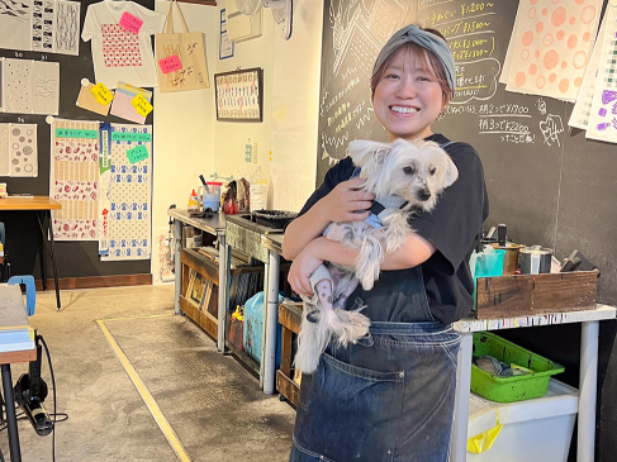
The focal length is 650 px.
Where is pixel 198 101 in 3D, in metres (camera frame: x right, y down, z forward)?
(-1.07, -1.25, 6.24)

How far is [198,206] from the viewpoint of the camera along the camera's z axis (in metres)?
5.25

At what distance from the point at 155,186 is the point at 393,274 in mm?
5123

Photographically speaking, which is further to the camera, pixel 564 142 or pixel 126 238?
pixel 126 238

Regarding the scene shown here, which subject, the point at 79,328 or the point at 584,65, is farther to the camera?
the point at 79,328

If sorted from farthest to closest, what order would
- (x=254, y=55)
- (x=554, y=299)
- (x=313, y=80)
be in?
1. (x=254, y=55)
2. (x=313, y=80)
3. (x=554, y=299)

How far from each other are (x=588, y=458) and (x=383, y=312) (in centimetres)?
153

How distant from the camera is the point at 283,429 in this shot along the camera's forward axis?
3.28 m

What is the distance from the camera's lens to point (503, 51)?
112 inches

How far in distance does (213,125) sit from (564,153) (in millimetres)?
4291

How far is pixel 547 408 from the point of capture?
245 cm

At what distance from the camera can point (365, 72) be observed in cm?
381

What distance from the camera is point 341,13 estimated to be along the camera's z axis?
13.5 feet

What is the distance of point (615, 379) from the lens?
8.10ft

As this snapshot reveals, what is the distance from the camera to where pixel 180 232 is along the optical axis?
202 inches

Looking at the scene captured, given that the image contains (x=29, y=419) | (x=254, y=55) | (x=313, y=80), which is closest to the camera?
(x=29, y=419)

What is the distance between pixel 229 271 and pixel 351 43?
162 centimetres

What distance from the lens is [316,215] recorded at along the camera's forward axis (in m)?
1.40

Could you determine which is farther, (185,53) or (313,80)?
(185,53)

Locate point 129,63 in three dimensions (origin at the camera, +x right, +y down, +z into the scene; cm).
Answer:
(-164, -154, 591)

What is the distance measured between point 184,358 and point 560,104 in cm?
277

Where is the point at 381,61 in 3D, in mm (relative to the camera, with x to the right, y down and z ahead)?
(161, -373, 1428)

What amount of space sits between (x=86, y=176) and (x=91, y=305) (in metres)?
1.23
